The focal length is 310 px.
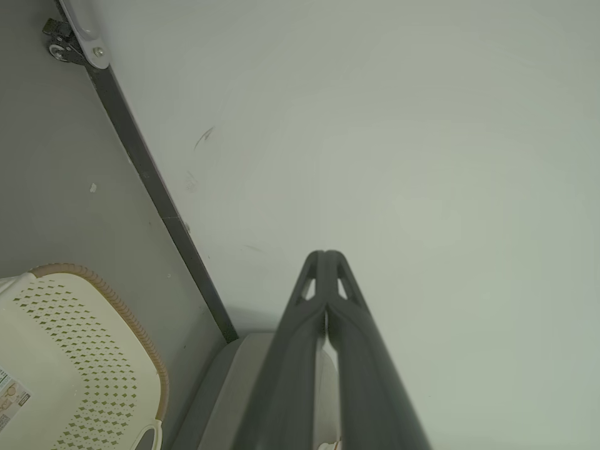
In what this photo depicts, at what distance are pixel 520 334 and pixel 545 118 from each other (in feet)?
1.689

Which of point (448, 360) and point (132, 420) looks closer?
point (132, 420)

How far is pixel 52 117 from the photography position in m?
0.496

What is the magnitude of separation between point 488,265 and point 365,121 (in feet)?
1.293

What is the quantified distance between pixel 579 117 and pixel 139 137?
770 mm

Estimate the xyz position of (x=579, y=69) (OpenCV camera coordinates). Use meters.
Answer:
(0.408, -0.229, 0.388)

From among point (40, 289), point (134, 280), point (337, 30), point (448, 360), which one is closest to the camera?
point (40, 289)

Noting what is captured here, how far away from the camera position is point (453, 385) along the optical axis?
83.0 cm

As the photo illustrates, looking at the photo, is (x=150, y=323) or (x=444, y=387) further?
(x=444, y=387)

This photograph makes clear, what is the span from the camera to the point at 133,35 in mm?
511

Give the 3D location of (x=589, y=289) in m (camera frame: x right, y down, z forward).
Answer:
(0.612, 0.138, 0.576)

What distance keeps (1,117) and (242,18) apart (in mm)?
364

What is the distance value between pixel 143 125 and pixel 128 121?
2.8 centimetres

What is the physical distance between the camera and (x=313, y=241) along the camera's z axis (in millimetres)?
666

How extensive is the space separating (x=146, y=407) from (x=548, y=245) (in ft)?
2.467

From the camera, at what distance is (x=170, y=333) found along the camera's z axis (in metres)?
0.710

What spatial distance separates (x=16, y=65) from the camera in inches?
17.58

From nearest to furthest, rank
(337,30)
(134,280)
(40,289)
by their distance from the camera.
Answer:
(40,289), (337,30), (134,280)

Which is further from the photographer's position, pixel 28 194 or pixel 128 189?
pixel 128 189

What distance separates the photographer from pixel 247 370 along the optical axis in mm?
717

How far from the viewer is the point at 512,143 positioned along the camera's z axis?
18.39 inches

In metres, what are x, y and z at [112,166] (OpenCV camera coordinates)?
(-0.351, -0.110, 0.598)

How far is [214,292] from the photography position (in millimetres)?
823
